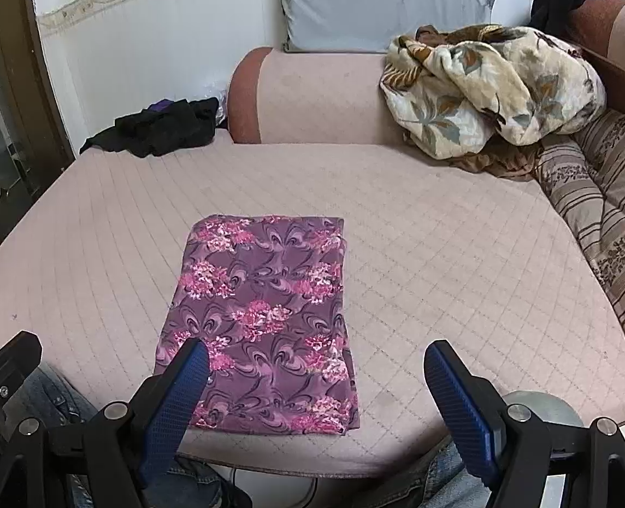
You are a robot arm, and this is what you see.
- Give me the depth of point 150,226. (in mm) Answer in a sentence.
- Point 150,226 lies at roughly 573 mm from the camera.
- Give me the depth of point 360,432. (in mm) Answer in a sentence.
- Point 360,432 lies at roughly 317 mm from the camera.
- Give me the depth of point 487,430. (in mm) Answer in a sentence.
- Point 487,430 lies at roughly 65 mm from the camera.
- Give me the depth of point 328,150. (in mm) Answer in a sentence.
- Point 328,150 lies at roughly 791 mm from the camera.
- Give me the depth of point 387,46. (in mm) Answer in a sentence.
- Point 387,46 lies at roughly 778 mm from the camera.
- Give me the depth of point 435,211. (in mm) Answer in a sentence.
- Point 435,211 lies at roughly 574 mm from the camera.
